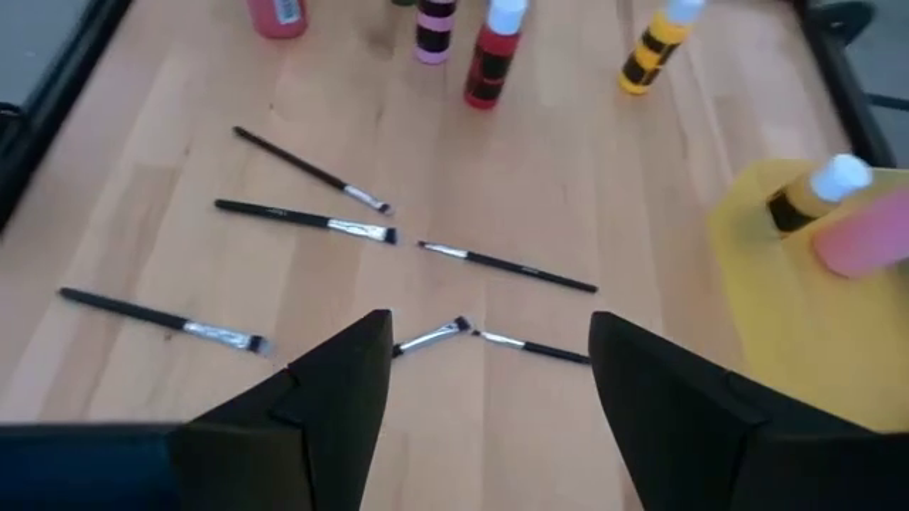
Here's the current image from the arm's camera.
Once the image is turned upside down by a half-turn rotation, is the pink bottle at (862, 243) on the left or right of the thin dark-handled paintbrush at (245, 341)? Answer: left
If this picture were rotated 90 degrees clockwise, which of the thin dark-handled paintbrush or the pink bottle at (862, 243) would be further left? Answer: the thin dark-handled paintbrush
If the pink bottle at (862, 243) is handed over to where the thin dark-handled paintbrush sits, which way does it travel in the image, left or right? Answer: left
